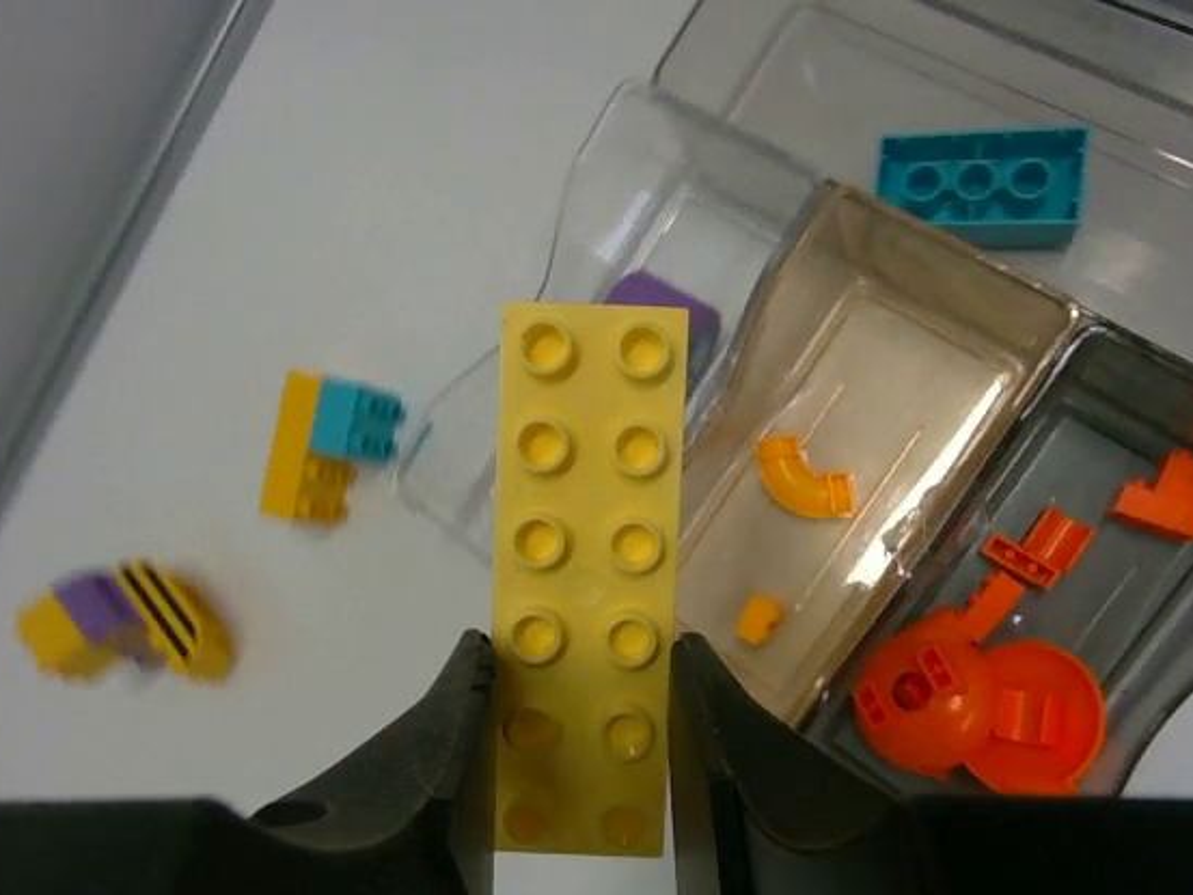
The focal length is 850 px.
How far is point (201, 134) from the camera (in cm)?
44.5
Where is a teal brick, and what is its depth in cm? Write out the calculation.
Pixel: (982, 173)
Edges: (876, 189), (1081, 189)
Apparent span = 1081 - 876 = 205 px
Actual span ≈ 6.3 cm
Distance from the camera = focal length * actual span / apparent span = 850 * 6.3 / 205 = 26.1 cm
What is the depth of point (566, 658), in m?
0.134
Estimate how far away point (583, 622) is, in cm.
13.4
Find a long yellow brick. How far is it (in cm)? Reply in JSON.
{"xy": [590, 507], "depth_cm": 13.5}
